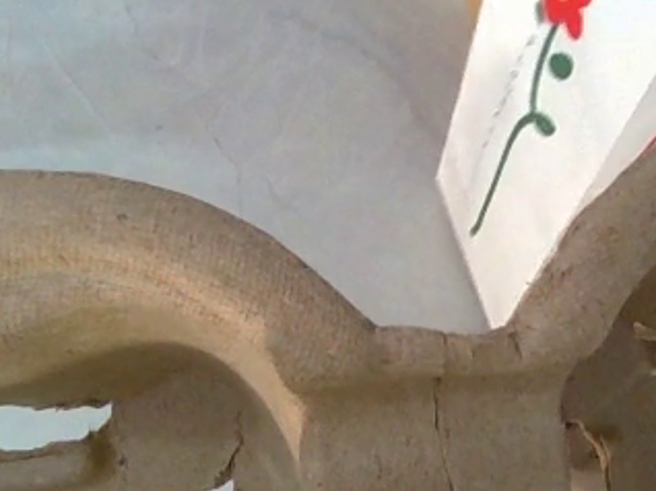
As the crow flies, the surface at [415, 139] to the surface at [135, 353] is forty-three centimetres.
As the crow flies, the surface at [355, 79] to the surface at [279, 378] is forty-six centimetres.
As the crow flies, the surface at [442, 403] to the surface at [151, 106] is forty-six centimetres.
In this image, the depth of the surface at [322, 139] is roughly fifty centimetres.
